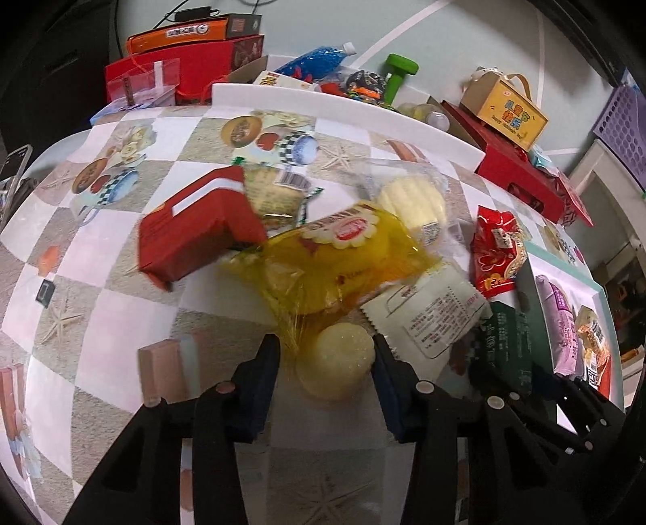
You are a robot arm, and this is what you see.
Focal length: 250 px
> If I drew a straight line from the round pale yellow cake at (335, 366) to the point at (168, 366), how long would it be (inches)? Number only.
3.4
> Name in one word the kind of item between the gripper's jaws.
Cake
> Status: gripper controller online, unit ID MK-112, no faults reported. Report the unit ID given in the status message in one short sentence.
The unit ID is MK-112.
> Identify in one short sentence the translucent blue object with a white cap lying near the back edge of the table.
It is a plastic bottle.
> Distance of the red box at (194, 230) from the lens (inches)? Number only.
4.4
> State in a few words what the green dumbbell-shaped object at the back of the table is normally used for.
Exercise or strength training
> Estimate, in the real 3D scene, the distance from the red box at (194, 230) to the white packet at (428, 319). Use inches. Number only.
5.4
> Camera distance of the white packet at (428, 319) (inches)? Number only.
5.4
